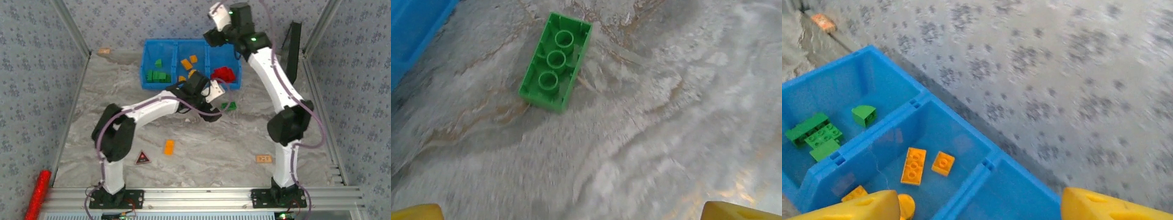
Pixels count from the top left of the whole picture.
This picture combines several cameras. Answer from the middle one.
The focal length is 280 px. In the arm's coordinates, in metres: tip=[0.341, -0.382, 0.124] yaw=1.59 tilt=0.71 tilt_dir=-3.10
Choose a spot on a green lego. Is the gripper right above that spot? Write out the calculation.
Green lego: pixel (555, 61)
Where the gripper would land: (575, 205)
Offset right in the image ≈ -0.013 m
Offset up in the image ≈ 0.098 m
Image right, in the arm's axes = (cos(yaw), sin(yaw)) = (cos(1.59), sin(1.59)) = (-0.019, 1.000)
Image up, in the arm's axes = (-sin(yaw), cos(yaw)) = (-1.000, -0.019)
Move = offset right × image right + offset up × image up = -0.013 × (-0.019, 1.000) + 0.098 × (-1.000, -0.019) = (-0.098, -0.015) m
New position = tip + move = (0.341, -0.382) + (-0.098, -0.015) = (0.243, -0.397) m
Length of the move = √((-0.098)² + (-0.015)²) = 0.099 m
Lined up (within 0.02 m)? 0.099 ≥ 0.02, so no
